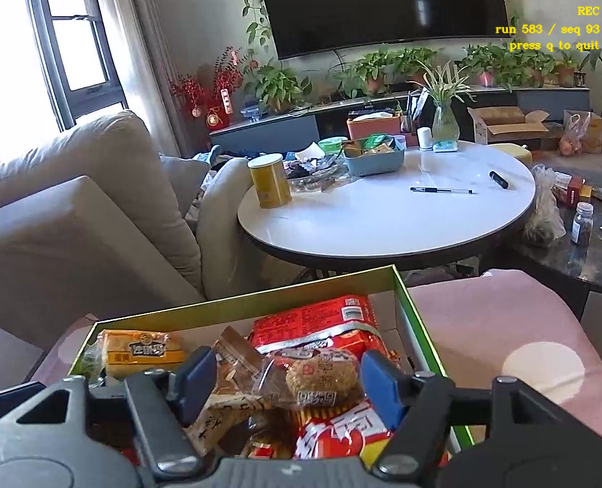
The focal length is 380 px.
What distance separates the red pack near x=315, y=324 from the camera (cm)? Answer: 25.6
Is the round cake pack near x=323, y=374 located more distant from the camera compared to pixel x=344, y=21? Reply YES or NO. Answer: NO
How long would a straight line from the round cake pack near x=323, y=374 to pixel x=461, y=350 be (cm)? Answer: 15.2
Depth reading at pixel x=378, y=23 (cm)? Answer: 199.1
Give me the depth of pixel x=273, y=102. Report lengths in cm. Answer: 213.5
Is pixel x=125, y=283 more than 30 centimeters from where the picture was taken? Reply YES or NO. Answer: YES
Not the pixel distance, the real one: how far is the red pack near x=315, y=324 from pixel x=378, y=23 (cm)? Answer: 228.9
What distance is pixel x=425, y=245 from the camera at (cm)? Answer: 60.5
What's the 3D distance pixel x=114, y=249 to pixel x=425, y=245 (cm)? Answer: 48.1
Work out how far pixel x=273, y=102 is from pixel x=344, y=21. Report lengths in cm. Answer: 68.8
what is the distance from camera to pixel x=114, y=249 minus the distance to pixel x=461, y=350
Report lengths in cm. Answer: 19.8
